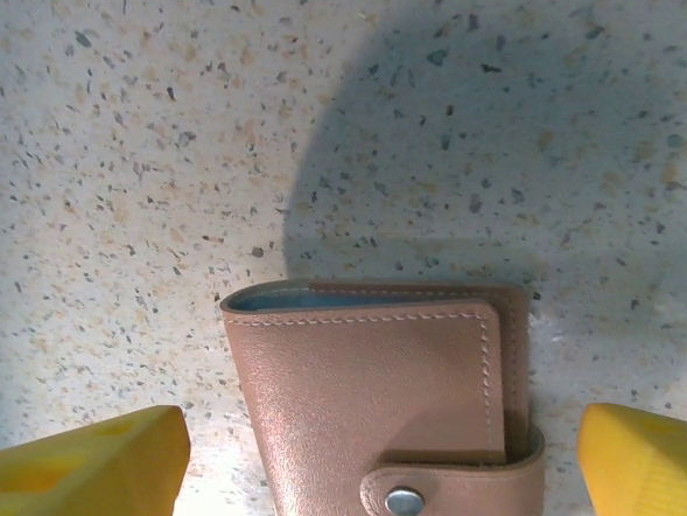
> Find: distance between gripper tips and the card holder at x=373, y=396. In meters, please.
0.02 m
